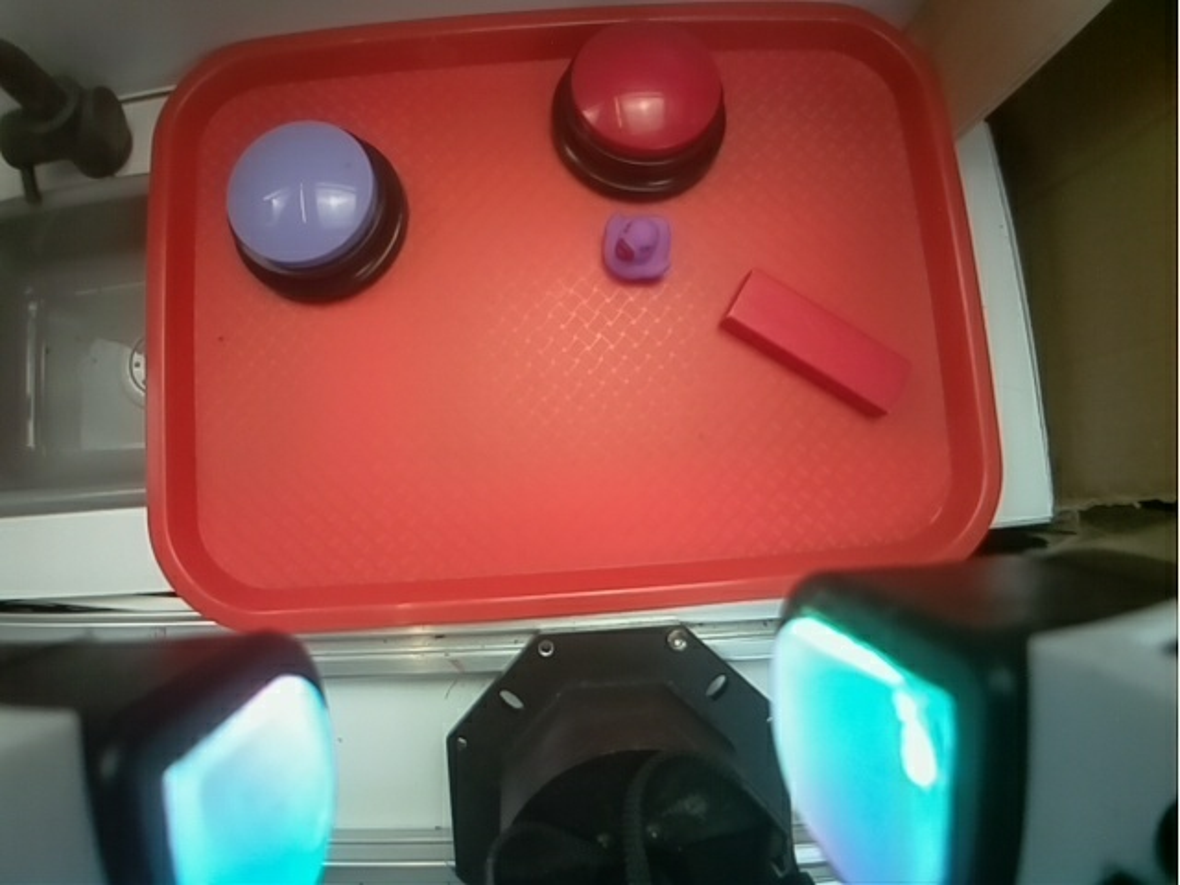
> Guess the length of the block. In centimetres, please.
9.6
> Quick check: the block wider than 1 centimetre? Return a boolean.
True
